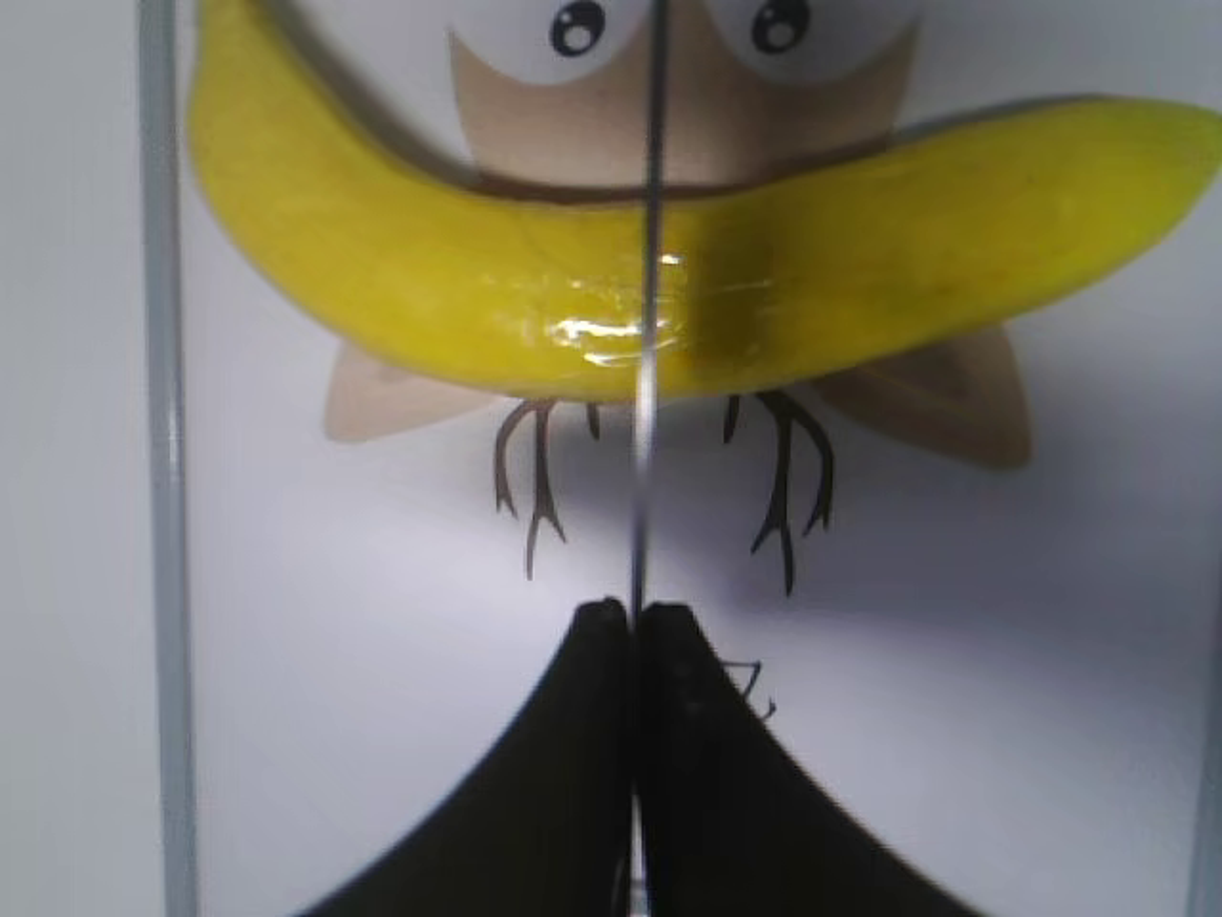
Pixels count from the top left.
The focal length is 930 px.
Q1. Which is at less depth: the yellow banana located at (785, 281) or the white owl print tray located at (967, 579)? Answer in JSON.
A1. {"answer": "yellow banana"}

